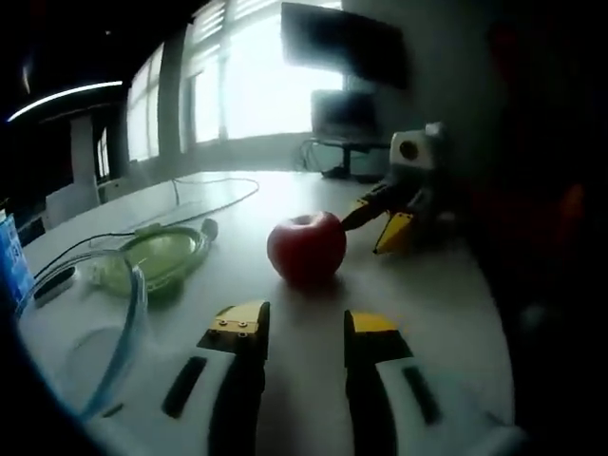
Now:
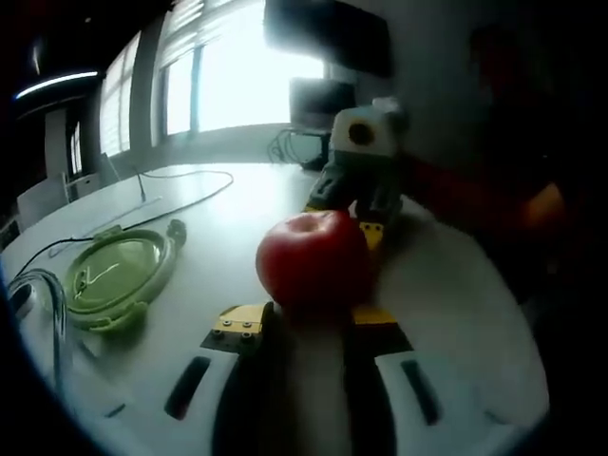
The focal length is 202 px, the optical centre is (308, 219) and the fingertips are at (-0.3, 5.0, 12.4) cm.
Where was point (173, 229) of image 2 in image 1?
[206, 226]
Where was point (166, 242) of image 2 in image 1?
[201, 237]
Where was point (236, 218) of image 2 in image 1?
[261, 219]
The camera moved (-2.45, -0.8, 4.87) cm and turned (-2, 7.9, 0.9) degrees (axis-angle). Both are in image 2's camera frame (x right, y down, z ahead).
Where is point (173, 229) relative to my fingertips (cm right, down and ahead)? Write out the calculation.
In image 1: (206, 226)
Lens distortion: too large to triangulate
Depth by eye: about 19.8 cm
Right of the camera: about -15.9 cm
Down from the camera: about 1.1 cm
From the fingertips = (right, down, depth) - fingertips = (-15.9, 1.1, 19.8) - (-0.3, 5.0, 12.4) = (-15.6, -3.9, 7.4) cm
Between the fingers? no
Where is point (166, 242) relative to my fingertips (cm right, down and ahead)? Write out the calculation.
In image 1: (201, 237)
Lens distortion: too large to triangulate
Depth by eye: about 17.6 cm
Right of the camera: about -15.2 cm
Down from the camera: about 2.5 cm
From the fingertips = (right, down, depth) - fingertips = (-15.2, 2.5, 17.6) - (-0.3, 5.0, 12.4) = (-14.9, -2.5, 5.2) cm
Between the fingers? no
